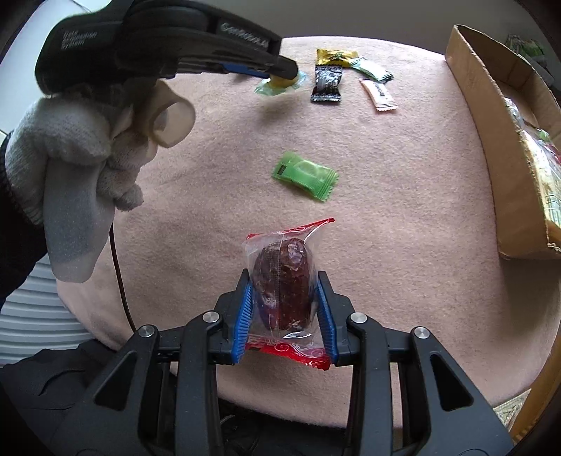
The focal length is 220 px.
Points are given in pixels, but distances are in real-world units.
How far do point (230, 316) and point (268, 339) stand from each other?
0.108 feet

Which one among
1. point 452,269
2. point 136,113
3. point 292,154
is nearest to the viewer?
point 136,113

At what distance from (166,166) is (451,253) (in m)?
0.28

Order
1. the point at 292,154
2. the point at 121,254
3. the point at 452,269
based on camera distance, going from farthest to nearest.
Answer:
the point at 121,254, the point at 292,154, the point at 452,269

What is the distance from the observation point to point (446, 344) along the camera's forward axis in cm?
10.8

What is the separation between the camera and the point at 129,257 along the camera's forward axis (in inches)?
7.53

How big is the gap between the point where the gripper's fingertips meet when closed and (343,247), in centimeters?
4.9

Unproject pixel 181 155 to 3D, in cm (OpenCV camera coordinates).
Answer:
(-10.6, -7.0, 20.4)

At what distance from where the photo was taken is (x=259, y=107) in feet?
0.64

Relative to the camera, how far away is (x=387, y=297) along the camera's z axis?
130mm

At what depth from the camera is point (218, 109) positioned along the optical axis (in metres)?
0.21

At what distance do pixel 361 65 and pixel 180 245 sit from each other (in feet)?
0.84

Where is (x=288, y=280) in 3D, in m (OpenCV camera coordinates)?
(0.003, 0.027, 0.097)

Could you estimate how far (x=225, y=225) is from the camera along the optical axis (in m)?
0.17

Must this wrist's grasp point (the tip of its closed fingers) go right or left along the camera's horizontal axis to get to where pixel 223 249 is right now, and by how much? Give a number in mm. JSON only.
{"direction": "left", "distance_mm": 47}

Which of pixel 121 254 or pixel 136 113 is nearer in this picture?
pixel 136 113

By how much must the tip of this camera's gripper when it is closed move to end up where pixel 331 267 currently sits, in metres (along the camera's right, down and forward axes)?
(0.034, -0.005, 0.016)

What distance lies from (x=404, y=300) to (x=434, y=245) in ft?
0.15

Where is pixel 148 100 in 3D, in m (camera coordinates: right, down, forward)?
(-0.070, -0.064, 0.085)

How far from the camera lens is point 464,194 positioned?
13.0 centimetres

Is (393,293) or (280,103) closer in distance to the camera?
(393,293)

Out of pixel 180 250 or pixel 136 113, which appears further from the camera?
pixel 180 250

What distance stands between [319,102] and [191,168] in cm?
13.9

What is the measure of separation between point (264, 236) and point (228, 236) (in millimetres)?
65

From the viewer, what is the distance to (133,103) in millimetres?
81

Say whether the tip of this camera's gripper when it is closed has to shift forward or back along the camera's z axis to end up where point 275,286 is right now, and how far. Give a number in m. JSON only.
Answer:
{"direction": "back", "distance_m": 0.032}

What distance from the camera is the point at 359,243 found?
0.473ft
